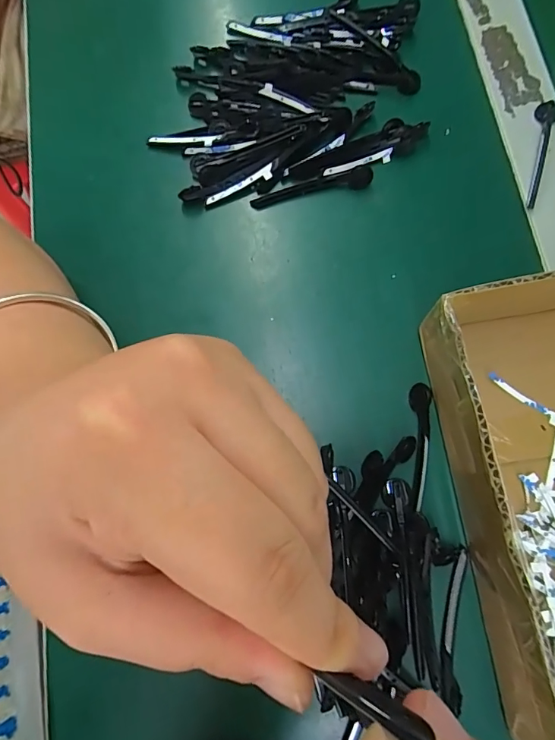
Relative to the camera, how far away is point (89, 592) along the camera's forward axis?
0.307 feet

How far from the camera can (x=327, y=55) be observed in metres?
0.273

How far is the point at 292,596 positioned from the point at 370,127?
0.274 metres

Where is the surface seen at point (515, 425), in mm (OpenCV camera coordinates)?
(123, 29, 218)

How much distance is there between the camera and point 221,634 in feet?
0.305

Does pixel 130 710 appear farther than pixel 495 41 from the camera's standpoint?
No

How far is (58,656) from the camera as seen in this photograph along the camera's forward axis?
9.19 inches

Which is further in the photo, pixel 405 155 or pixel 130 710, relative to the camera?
pixel 405 155

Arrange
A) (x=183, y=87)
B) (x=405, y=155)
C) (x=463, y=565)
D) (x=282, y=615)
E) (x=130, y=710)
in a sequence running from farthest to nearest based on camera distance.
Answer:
(x=183, y=87)
(x=405, y=155)
(x=130, y=710)
(x=463, y=565)
(x=282, y=615)

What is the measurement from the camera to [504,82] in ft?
0.881

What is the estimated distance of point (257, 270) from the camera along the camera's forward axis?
10.16 inches

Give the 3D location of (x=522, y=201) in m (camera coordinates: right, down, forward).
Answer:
(0.146, -0.100, 0.251)

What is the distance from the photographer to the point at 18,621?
207 millimetres

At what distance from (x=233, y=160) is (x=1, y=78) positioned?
1.509 ft

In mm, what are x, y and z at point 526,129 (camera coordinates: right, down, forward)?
(153, -148, 260)

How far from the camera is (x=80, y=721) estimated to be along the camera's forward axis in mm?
223

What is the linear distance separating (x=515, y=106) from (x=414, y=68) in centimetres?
6.7

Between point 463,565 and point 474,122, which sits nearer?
point 463,565

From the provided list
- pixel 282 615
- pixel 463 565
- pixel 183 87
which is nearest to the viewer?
pixel 282 615

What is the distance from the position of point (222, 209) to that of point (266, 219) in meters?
0.030

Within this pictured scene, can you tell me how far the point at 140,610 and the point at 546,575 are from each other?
0.193 metres

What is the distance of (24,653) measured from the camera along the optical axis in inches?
8.19

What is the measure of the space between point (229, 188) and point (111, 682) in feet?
0.954
